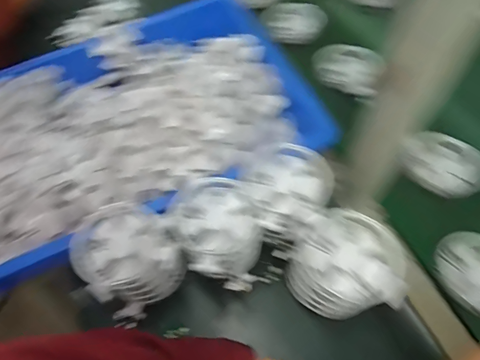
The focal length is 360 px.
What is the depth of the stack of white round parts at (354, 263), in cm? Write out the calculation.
Endpoints: (288, 265), (409, 265)
Physical size ≈ 13.5 cm
Size in the image = 409 − 288 = 121 px
Distance from the camera = focal length × physical size / size in the image = 360 × 13.5 / 121 = 40.2 cm
